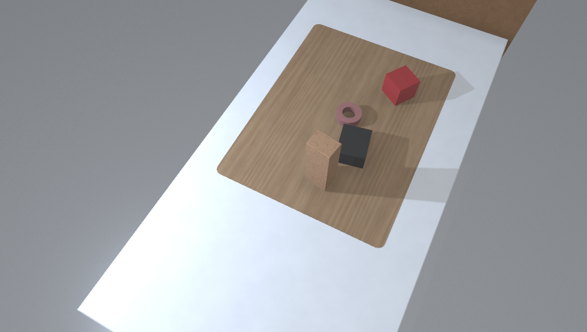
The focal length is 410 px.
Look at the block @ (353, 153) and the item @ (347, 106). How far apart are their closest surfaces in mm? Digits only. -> 20
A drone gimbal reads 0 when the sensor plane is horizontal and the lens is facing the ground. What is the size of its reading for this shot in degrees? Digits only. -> 29
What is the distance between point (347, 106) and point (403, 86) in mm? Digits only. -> 138
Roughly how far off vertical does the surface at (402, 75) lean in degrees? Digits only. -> 90
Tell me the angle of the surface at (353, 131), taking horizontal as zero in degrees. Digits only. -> 0
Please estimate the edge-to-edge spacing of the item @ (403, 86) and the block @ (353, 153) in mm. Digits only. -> 120
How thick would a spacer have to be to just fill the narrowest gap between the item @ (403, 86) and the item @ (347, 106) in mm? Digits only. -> 86
